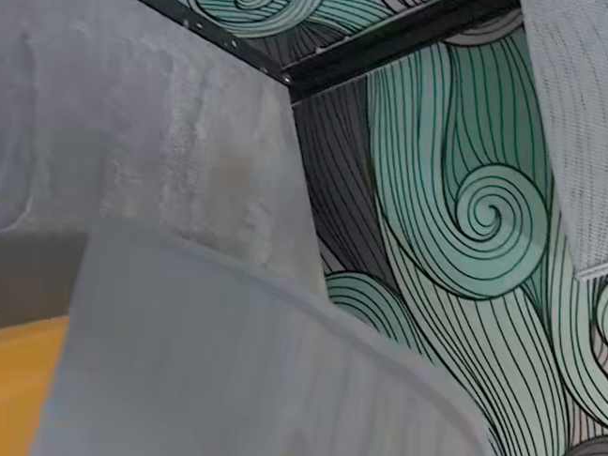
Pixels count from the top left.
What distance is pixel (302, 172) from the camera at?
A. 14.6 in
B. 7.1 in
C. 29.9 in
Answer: C.
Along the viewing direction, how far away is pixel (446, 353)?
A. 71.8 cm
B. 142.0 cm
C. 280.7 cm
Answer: A.
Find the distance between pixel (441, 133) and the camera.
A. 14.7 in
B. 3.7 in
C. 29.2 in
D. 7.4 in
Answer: C.
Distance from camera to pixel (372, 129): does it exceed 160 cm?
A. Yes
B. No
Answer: B.
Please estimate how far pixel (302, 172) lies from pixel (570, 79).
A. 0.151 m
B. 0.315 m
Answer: B.
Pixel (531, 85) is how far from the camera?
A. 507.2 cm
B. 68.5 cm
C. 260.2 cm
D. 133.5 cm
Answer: B.
